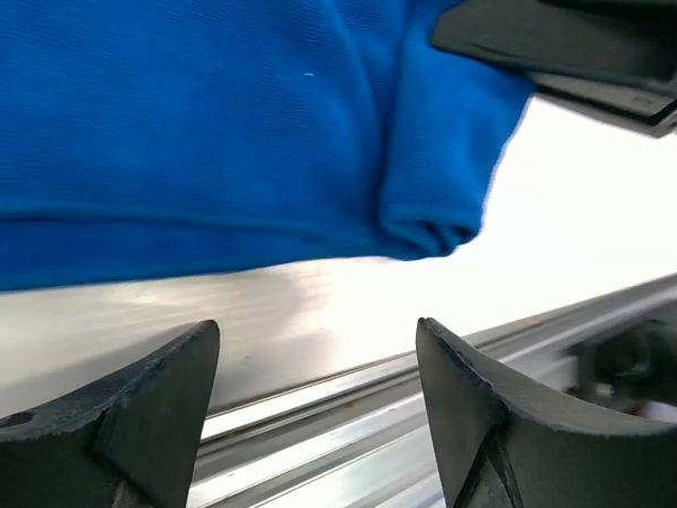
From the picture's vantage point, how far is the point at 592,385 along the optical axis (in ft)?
1.007

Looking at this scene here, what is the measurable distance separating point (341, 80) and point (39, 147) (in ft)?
0.310

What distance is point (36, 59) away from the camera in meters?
0.109

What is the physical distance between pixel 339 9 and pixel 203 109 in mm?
61

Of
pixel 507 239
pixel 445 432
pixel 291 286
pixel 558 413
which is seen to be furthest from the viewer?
pixel 507 239

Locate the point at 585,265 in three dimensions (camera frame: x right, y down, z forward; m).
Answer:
(0.181, 0.008, 0.315)

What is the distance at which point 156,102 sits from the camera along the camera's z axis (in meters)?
0.126

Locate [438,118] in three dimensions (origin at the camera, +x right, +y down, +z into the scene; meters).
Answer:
(0.034, -0.045, 0.146)

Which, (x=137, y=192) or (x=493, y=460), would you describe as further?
(x=137, y=192)

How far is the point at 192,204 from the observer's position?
0.439ft

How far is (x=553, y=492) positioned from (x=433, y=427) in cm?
7.1

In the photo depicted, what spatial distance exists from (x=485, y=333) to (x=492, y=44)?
0.159 metres

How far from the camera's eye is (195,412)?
125mm

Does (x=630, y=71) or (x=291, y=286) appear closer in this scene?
(x=630, y=71)

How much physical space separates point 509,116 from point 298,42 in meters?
0.077

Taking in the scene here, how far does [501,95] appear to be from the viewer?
15.1 centimetres

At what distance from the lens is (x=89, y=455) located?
7.1cm

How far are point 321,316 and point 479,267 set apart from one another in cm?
10.6

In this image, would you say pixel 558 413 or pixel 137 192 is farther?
pixel 137 192

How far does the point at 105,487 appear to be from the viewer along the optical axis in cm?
7.6

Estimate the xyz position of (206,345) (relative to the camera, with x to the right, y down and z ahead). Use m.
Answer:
(-0.041, 0.029, 0.137)

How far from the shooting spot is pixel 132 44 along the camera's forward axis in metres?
0.121

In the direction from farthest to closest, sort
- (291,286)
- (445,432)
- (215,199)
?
(291,286)
(215,199)
(445,432)
